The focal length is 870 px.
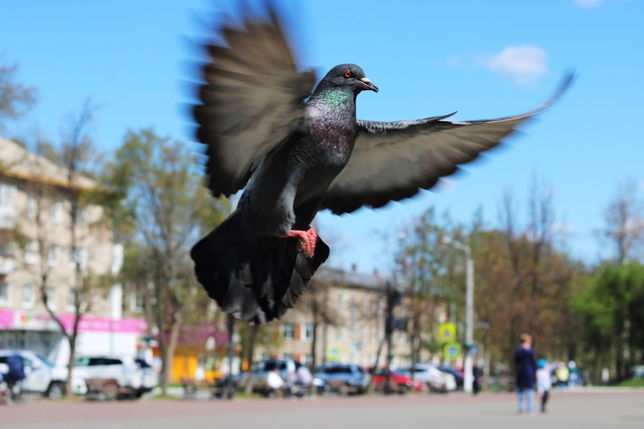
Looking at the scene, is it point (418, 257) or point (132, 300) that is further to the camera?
point (132, 300)

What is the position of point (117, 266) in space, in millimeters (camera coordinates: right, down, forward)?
(-11686, 2981, 49906)

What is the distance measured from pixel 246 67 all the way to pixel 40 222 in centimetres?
3499

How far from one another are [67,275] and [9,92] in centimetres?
2943

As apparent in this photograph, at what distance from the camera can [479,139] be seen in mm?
3199

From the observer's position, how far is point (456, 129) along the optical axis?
3.21 meters

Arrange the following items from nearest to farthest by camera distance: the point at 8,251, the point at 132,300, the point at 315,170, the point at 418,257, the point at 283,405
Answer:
the point at 315,170
the point at 283,405
the point at 8,251
the point at 418,257
the point at 132,300

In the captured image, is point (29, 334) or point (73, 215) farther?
point (29, 334)

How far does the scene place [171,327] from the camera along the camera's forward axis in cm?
4297

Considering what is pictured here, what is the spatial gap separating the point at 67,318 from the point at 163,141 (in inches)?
966

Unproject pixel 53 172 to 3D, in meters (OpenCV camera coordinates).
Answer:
(-11.33, -1.79, 36.88)

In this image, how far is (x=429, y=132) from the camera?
325 centimetres

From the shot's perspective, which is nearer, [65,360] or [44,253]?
[44,253]

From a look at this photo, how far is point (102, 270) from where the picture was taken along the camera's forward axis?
5931 centimetres

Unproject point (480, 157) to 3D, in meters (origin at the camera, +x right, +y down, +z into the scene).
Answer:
(0.58, -0.21, 3.21)

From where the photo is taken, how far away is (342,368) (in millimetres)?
47688

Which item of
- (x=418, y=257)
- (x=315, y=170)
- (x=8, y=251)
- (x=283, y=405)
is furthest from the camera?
(x=418, y=257)

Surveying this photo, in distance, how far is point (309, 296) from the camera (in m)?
46.1

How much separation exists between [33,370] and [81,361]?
430 cm

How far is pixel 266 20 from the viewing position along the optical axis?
2105 mm

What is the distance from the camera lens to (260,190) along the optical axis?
9.06 feet

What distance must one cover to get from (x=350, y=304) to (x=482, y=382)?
416 inches

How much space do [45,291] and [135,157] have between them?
669cm
